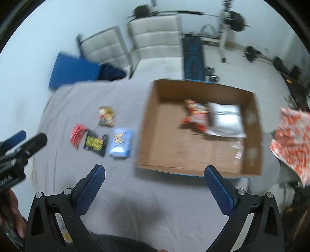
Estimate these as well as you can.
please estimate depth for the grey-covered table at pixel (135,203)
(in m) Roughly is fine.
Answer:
Approximately 0.34 metres.
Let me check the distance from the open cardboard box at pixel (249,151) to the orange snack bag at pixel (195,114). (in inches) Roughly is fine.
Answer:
Approximately 8 inches.
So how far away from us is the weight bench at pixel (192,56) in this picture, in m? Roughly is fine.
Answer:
Approximately 1.23 metres.
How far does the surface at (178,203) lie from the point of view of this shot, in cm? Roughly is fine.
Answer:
Approximately 32 centimetres.
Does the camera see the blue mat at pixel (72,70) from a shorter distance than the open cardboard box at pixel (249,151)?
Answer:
No.
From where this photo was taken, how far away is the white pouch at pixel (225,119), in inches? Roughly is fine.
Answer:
Approximately 12 inches.
